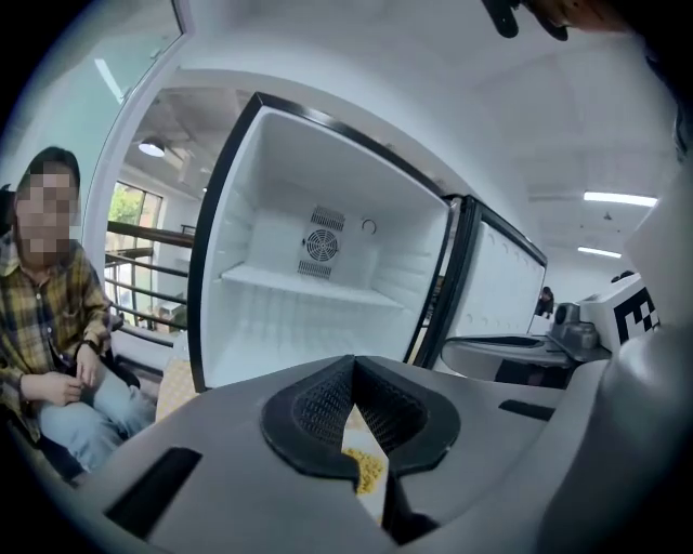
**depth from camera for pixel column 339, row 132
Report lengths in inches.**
around 7.4 inches

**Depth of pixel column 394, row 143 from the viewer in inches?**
around 46.5 inches

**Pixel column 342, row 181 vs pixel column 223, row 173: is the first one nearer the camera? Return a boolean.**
false

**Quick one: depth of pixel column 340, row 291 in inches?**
around 12.7 inches

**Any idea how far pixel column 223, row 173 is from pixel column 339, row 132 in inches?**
around 6.4 inches

